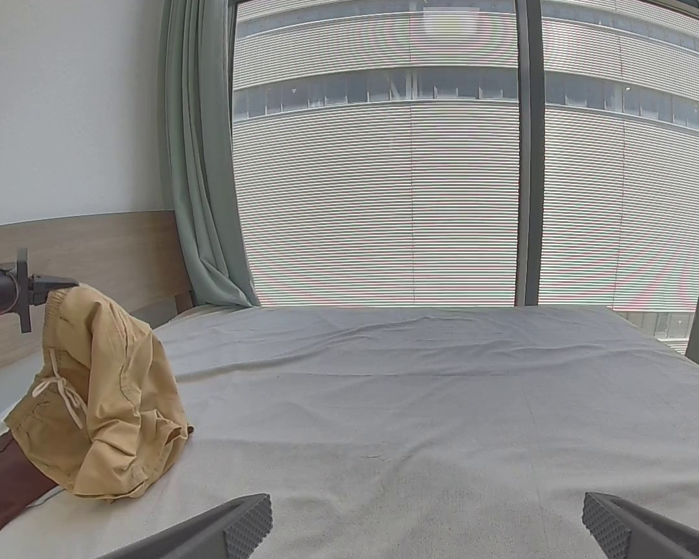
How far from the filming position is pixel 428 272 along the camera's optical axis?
152.2 centimetres

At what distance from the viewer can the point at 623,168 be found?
115.4cm

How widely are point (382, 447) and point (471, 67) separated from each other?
61.87 inches

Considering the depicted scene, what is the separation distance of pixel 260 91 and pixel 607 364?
5.836ft

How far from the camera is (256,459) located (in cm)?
52.4

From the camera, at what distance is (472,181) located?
1.426m

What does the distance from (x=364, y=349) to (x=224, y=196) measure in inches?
39.59

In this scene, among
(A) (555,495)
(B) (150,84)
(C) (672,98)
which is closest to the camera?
(A) (555,495)

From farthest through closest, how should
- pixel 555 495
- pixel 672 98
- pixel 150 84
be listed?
1. pixel 150 84
2. pixel 672 98
3. pixel 555 495

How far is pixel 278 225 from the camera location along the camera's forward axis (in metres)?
1.605

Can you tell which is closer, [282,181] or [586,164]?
[586,164]

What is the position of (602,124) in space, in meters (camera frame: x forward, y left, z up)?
(1.156, -1.049, 0.721)

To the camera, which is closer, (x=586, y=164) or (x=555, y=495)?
(x=555, y=495)

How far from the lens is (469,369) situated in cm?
77.1

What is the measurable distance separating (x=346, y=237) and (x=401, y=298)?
1.236 ft

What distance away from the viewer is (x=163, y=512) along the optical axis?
0.410 metres

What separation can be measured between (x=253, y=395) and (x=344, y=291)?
905 millimetres

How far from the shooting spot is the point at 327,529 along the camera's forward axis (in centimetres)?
36.4

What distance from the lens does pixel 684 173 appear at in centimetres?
105.8

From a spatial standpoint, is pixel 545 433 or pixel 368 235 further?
pixel 368 235

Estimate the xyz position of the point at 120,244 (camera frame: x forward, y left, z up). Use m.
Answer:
(1.286, 0.929, 0.159)

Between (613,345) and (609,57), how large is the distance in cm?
130.7

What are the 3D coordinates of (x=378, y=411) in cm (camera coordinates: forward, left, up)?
(63.3, -5.1, -25.7)
